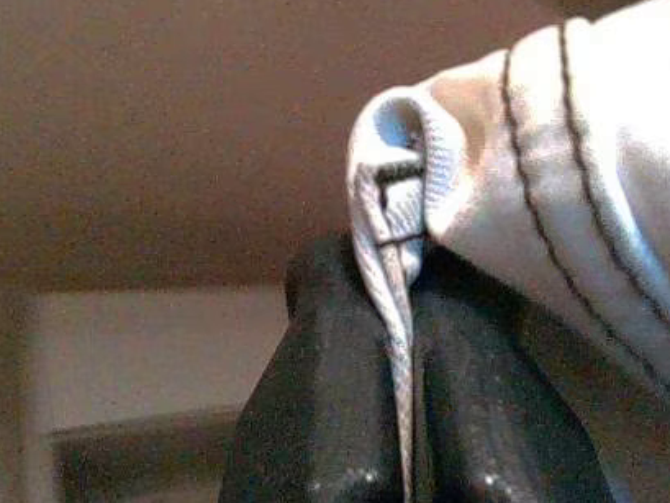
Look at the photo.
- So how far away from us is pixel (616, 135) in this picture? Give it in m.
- 0.064 metres.
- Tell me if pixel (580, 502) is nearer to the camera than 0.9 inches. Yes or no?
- No.
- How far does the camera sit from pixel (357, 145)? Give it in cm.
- 8.3 centimetres.
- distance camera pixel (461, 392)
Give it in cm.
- 6.4 centimetres.
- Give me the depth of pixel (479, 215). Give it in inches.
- 2.8 inches.
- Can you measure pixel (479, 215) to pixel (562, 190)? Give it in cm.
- 1.0 centimetres.
